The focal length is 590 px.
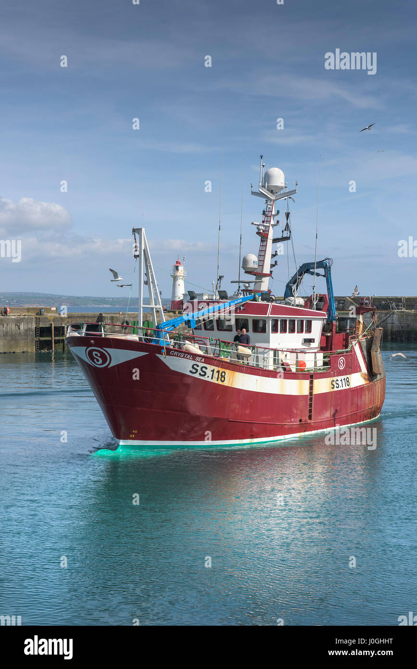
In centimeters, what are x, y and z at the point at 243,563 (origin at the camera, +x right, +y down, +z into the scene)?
(80, 531, 1369)

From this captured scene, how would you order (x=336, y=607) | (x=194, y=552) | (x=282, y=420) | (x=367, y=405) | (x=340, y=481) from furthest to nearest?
(x=367, y=405), (x=282, y=420), (x=340, y=481), (x=194, y=552), (x=336, y=607)

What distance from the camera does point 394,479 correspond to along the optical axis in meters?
20.9

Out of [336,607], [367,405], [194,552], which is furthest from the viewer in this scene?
[367,405]

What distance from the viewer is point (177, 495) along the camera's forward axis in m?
18.3

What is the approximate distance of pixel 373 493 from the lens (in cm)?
1917

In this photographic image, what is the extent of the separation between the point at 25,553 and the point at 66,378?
3181cm

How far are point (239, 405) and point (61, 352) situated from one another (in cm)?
4751

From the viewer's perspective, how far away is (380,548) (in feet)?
48.2

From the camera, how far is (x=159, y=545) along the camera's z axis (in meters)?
14.6

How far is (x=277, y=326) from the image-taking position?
2619cm

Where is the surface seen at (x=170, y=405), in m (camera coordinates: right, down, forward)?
(-1.38, 2.59, 21.55)

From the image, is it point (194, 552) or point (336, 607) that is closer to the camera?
point (336, 607)

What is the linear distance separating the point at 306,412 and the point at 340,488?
6.81m

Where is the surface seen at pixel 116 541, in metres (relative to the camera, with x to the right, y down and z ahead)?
(-2.30, 5.17, 14.80)

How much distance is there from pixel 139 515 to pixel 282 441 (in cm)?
1018

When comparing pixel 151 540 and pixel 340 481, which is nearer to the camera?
pixel 151 540

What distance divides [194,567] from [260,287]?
55.7 ft

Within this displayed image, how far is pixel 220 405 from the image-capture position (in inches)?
882

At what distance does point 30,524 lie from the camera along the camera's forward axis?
1573cm

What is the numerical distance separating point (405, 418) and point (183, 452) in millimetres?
15079

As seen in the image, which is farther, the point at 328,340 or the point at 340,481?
the point at 328,340

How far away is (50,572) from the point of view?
13031 millimetres
